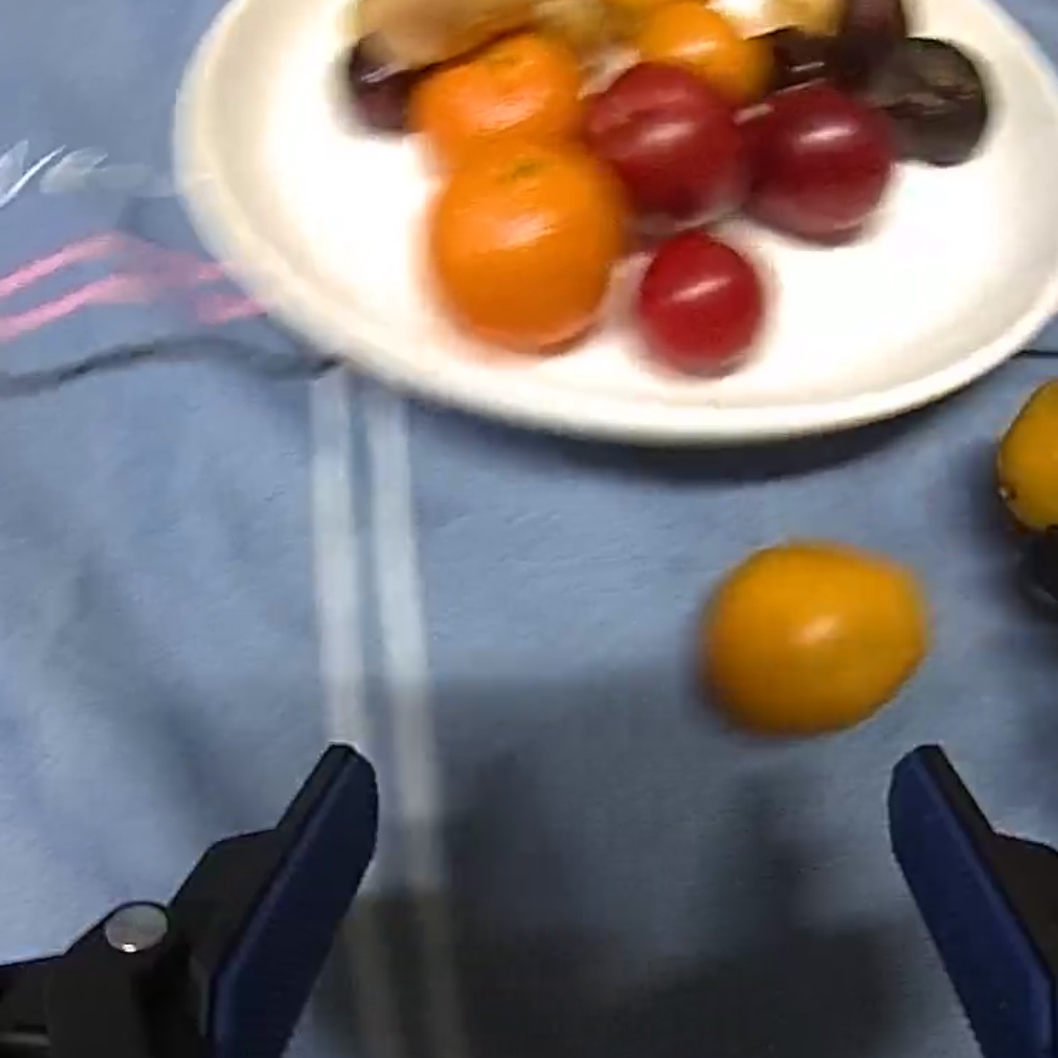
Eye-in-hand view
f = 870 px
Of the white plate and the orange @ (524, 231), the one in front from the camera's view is the orange.
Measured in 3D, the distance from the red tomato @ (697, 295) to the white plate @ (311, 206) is 105 millimeters.
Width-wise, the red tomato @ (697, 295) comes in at 27 millimeters.
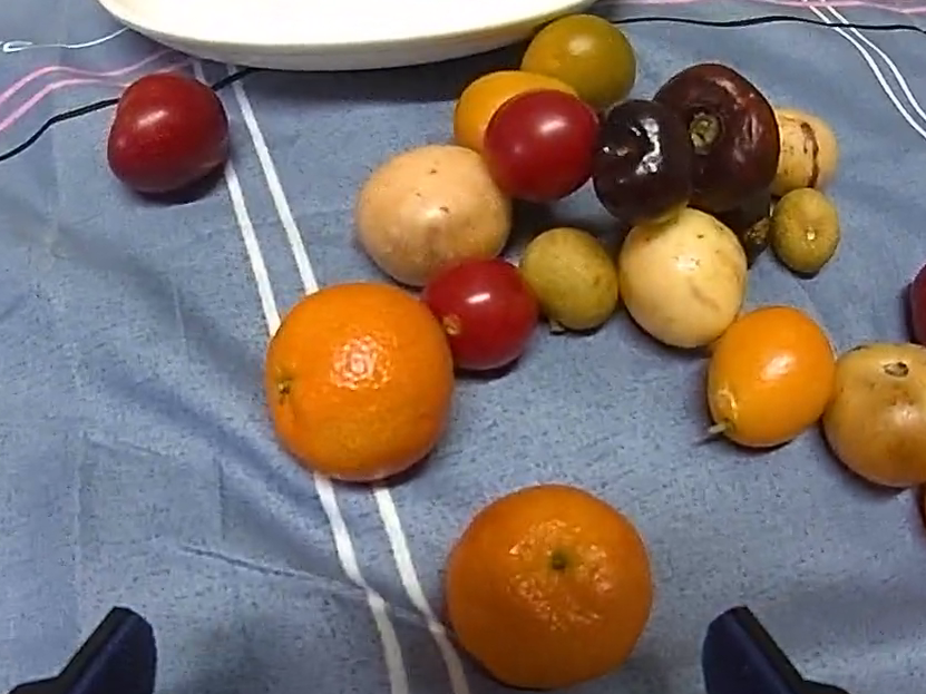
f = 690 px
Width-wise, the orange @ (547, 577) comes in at 43 millimeters.
